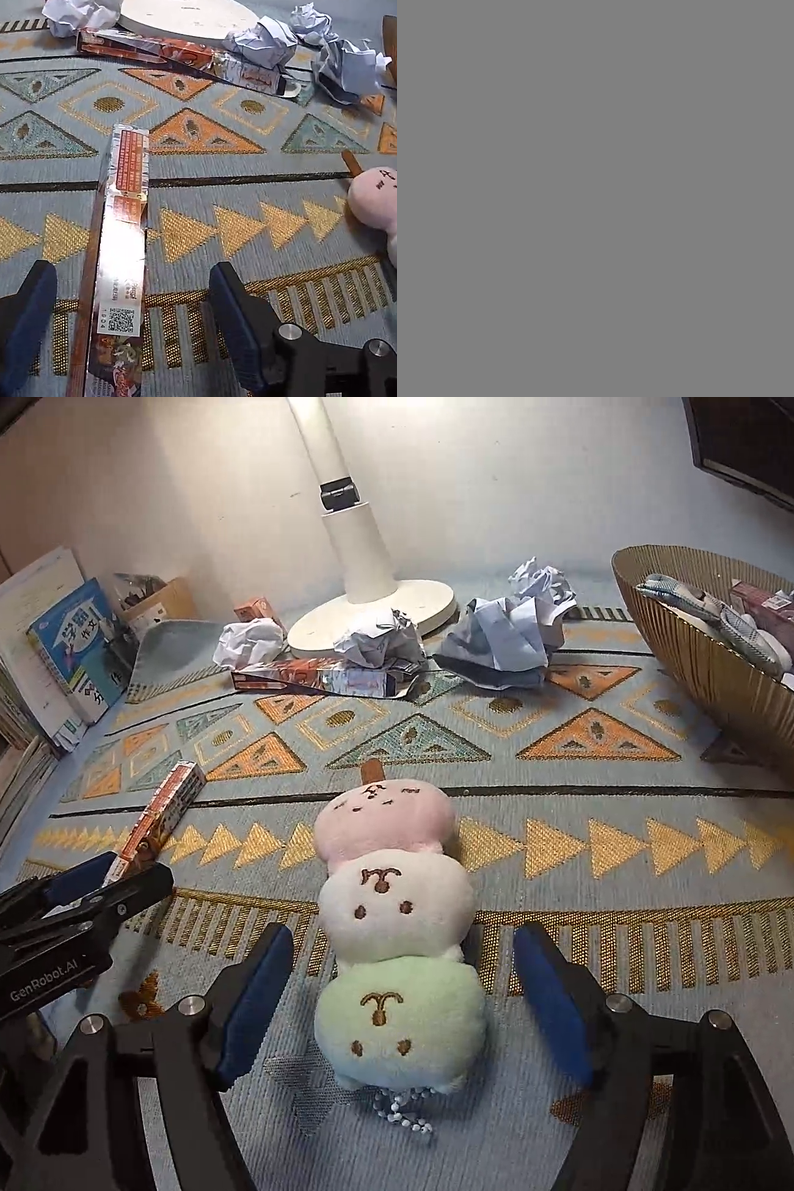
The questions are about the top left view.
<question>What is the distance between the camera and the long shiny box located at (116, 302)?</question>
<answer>11.0 cm</answer>
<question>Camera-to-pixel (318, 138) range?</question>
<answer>21.9 cm</answer>
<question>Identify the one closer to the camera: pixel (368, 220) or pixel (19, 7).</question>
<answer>Pixel (368, 220)</answer>
